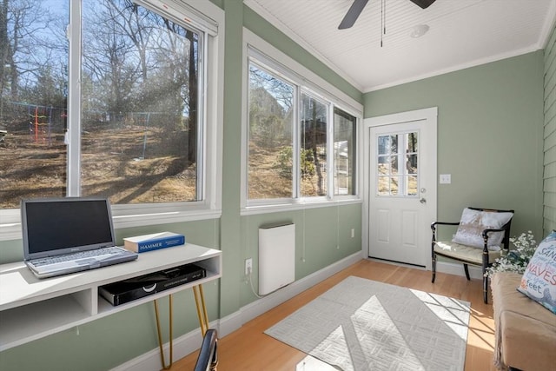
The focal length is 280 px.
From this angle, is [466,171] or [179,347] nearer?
[179,347]

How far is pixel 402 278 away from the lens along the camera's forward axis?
3.32 meters

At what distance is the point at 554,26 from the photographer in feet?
8.13

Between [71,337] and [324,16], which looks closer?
[71,337]

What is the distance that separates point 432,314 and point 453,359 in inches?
24.7

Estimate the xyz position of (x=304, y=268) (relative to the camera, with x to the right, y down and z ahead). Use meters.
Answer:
(0.28, 0.88, 2.96)

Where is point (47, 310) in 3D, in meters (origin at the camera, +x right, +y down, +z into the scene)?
(-0.82, 0.45, 1.01)

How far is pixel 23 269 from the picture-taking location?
1082 millimetres

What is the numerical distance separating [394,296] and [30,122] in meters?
3.03

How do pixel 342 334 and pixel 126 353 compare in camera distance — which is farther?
pixel 342 334

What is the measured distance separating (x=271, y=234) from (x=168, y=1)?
70.4 inches

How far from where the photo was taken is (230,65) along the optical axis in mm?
2088

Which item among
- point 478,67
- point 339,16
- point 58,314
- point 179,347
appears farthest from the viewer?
point 478,67

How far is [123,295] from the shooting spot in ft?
3.50

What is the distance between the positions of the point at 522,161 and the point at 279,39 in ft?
9.47

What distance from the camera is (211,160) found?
200 cm

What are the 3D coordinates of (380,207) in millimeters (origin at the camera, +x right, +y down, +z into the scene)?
(1489, 314, 4070)

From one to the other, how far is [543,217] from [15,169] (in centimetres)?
426

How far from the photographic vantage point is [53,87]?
1362mm

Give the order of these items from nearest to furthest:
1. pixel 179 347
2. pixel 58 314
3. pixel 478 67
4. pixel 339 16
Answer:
pixel 58 314 < pixel 179 347 < pixel 339 16 < pixel 478 67

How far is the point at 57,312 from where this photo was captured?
1.00 m

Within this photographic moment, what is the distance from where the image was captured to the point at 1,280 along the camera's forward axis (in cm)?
96

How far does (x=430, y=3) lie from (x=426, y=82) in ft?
6.57
